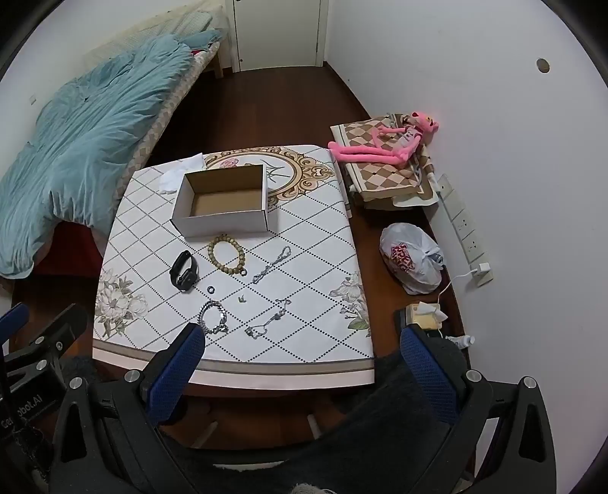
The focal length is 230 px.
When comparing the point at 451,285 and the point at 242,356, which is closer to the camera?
the point at 242,356

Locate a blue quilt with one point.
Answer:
(87,125)

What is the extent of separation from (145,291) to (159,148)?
1306 mm

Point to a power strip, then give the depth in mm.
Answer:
[462,228], 705 mm

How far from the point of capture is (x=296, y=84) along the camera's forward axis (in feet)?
5.310

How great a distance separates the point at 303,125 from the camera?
131.4cm

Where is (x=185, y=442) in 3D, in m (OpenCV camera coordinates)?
(-0.433, 0.683, 0.585)

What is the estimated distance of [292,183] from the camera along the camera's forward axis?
0.508m

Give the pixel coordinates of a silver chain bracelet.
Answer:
[214, 316]

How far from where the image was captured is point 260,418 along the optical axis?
661mm

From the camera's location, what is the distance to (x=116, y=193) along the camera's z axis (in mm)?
493

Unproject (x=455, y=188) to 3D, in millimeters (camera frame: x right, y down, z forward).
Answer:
(564, -259, 706)

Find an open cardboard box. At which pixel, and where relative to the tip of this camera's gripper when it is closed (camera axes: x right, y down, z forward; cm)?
[224, 203], offset (-16.8, -15.4, 34.7)

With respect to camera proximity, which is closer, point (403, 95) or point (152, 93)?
point (152, 93)

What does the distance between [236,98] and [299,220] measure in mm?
1639

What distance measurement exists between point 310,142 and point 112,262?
3.862ft

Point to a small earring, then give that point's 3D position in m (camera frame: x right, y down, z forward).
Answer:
(241, 298), at (-0.104, 0.069, 0.391)

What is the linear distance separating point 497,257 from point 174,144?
5.749 feet

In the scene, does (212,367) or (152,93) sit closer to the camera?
(212,367)

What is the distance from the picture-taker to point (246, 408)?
0.673 meters

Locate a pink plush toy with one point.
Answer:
[410, 140]

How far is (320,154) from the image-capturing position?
21.78 inches

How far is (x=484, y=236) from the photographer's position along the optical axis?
0.597 metres
